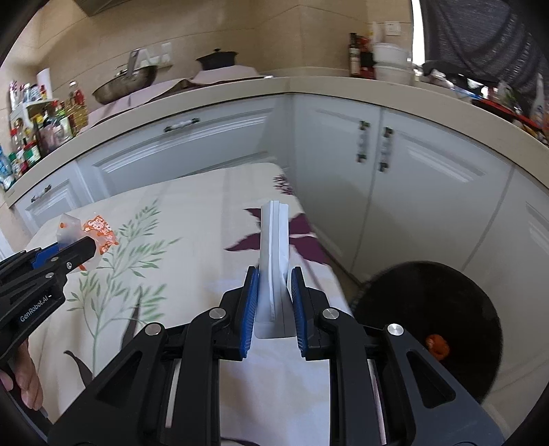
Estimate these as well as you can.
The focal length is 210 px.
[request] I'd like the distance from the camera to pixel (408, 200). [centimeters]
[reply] ~45.4 centimeters
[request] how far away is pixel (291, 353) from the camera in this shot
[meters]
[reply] ~0.145 meters
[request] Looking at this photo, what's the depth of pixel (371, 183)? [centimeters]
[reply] ~55.5 centimeters
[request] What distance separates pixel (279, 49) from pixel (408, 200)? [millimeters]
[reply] ~903 millimeters
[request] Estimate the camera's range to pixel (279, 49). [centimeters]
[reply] ~77.6 centimeters
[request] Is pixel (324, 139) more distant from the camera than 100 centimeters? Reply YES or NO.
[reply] NO
